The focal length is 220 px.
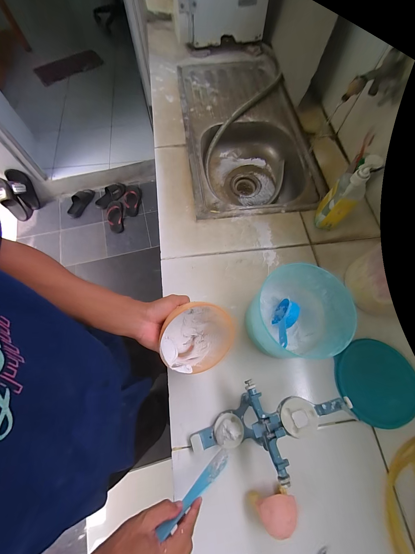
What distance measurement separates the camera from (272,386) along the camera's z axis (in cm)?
45.8

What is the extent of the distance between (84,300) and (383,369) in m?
0.587

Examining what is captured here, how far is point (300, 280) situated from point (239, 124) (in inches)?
24.50

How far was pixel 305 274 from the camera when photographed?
0.418 metres

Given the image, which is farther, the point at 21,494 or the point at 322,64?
the point at 322,64

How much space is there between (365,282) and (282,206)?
287mm

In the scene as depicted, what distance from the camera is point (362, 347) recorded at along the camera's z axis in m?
0.478

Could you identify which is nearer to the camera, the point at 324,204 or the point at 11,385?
the point at 11,385

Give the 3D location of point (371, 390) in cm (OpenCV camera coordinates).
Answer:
(33.7, 23.3, 45.3)

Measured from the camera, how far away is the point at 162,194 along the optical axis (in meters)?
0.606

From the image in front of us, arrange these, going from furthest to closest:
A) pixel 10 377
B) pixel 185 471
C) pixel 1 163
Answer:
pixel 1 163, pixel 185 471, pixel 10 377

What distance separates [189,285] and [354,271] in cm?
37.8

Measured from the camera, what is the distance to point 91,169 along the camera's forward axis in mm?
1564

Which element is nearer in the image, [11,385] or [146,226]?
[11,385]

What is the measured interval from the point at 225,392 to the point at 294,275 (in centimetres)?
27.4

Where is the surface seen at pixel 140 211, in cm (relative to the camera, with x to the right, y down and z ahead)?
(-48.3, -47.3, 158.5)

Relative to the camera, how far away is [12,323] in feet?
0.744

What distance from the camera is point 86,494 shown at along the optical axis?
11.44 inches

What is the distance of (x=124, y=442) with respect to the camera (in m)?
0.355

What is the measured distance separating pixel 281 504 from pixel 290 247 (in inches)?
19.93

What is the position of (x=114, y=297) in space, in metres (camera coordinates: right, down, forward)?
(-0.143, 0.032, 0.339)

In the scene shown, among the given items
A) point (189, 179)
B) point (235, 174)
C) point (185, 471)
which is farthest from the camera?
point (235, 174)
